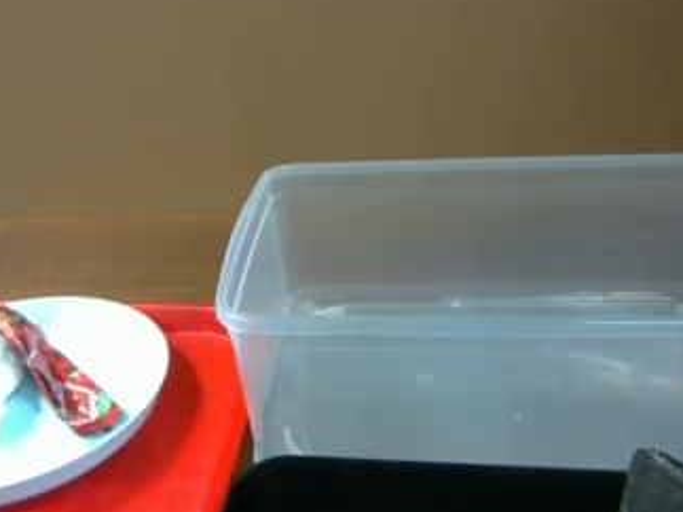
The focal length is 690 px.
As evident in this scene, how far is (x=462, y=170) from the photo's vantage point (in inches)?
16.71

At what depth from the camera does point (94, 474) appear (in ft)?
1.129

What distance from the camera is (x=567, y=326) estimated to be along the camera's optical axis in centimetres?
27.5

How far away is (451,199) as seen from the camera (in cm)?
43.2

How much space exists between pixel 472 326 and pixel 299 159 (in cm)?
36.6

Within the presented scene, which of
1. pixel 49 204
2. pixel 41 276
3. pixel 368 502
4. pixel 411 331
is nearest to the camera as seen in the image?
pixel 411 331

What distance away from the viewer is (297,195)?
0.428 m

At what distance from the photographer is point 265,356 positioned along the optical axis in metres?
0.288

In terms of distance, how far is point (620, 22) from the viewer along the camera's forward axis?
549 mm

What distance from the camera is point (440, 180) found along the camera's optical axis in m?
0.427

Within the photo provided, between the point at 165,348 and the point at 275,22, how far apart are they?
0.296 metres

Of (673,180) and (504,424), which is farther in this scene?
(673,180)

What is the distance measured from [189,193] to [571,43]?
35.3 cm

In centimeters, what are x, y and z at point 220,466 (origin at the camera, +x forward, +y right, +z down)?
(34.8, -6.2, 10.7)

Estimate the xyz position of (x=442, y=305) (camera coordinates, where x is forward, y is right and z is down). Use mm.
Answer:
(462, 66, 32)

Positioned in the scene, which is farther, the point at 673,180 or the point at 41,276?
the point at 41,276

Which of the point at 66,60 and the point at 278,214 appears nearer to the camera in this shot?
the point at 278,214

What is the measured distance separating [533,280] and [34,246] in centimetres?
41.2

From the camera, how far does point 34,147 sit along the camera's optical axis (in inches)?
24.09

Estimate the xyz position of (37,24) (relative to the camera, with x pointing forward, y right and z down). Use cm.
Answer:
(56.0, -26.0, -19.8)

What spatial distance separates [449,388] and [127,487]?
0.168m

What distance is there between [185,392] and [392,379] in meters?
0.159

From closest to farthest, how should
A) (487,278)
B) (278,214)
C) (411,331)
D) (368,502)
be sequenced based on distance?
(411,331) < (368,502) < (278,214) < (487,278)
